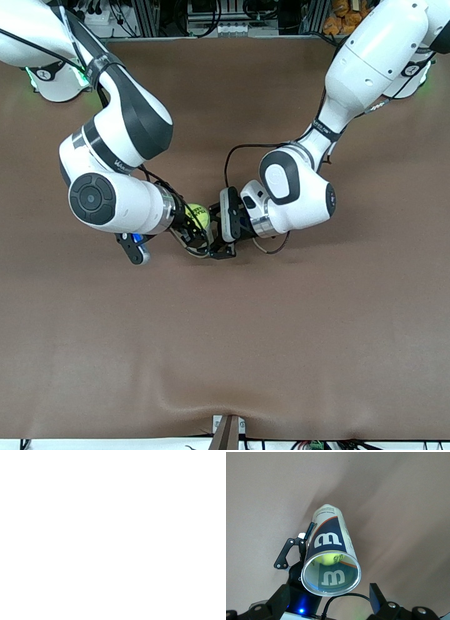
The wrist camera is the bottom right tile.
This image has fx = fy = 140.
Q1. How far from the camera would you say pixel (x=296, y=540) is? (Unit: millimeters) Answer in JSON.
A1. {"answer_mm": 243}

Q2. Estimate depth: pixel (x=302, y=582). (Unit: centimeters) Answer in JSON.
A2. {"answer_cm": 16.4}

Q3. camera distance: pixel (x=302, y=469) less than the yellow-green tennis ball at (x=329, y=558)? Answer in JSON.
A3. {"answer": false}

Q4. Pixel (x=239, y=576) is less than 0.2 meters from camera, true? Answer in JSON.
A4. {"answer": false}

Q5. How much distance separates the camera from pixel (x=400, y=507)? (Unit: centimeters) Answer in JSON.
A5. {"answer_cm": 35.4}

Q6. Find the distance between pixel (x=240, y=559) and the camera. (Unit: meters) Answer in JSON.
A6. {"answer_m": 0.380}

